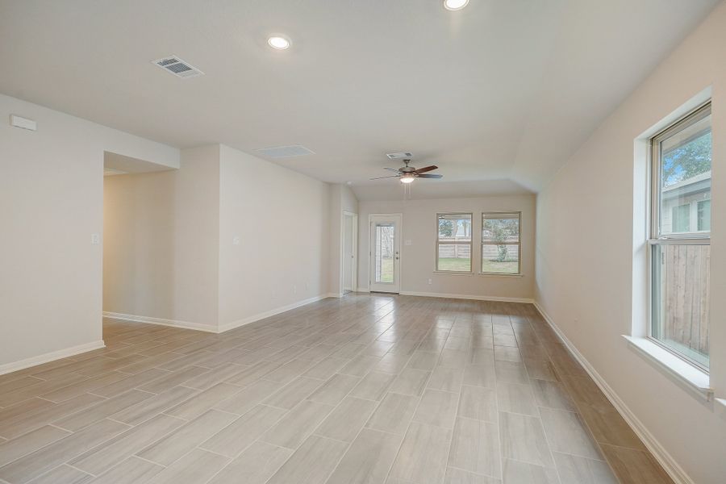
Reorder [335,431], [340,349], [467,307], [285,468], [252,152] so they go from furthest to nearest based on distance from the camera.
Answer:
[467,307] → [252,152] → [340,349] → [335,431] → [285,468]

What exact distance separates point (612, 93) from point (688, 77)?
791 mm

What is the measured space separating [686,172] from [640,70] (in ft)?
2.45

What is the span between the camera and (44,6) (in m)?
2.00

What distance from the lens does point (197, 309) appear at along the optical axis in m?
4.94

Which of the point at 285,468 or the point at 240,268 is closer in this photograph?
the point at 285,468

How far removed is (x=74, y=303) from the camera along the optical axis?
3828mm

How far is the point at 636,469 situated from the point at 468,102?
121 inches

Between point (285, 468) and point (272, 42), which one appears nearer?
point (285, 468)

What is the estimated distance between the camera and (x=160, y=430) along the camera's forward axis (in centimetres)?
226

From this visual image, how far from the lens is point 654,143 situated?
2443 mm

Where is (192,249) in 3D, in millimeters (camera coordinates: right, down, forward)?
(-2550, 115, 4957)

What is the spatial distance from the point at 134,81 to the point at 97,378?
2755 millimetres

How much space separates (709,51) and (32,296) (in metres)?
5.71

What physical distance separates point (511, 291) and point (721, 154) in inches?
268

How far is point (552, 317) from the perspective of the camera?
5480 mm

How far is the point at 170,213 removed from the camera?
16.8ft

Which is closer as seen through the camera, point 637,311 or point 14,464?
point 14,464

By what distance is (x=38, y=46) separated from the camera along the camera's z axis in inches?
94.5

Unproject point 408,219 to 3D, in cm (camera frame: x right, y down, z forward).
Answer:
(122, -59, 884)

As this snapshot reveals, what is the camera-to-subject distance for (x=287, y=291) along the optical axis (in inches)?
254

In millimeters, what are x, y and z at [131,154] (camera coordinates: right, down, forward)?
(-3073, -1160, 4395)

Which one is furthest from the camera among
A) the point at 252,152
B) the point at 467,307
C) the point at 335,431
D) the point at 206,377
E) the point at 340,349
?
the point at 467,307
